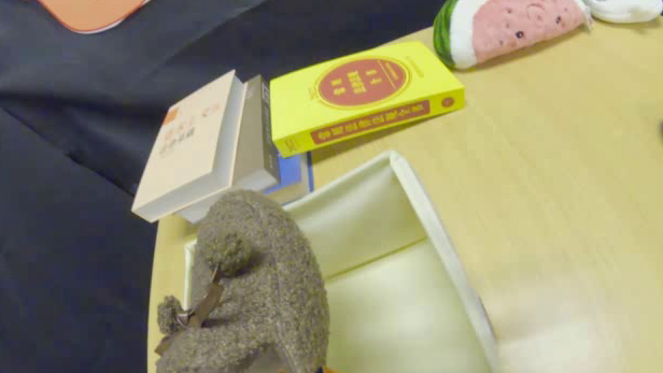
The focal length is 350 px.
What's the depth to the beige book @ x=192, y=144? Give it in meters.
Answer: 0.483 meters
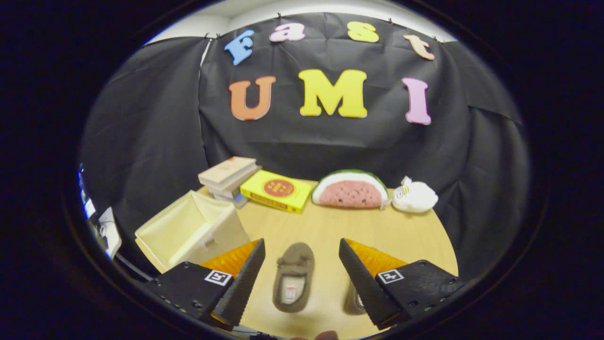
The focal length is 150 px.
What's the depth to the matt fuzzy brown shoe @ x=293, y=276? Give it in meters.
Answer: 0.277 meters
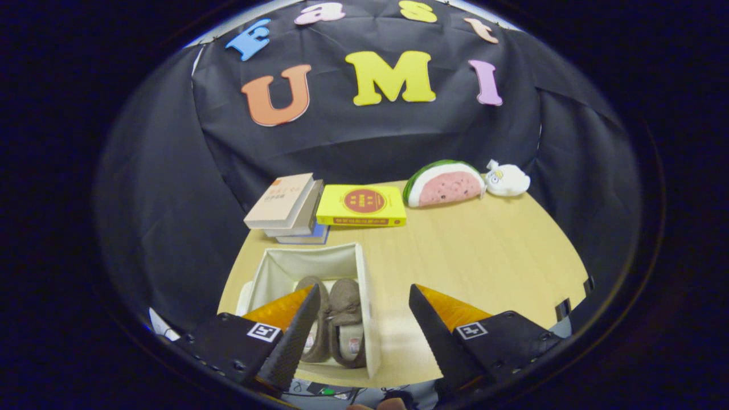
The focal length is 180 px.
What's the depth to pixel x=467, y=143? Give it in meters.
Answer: 0.756 meters
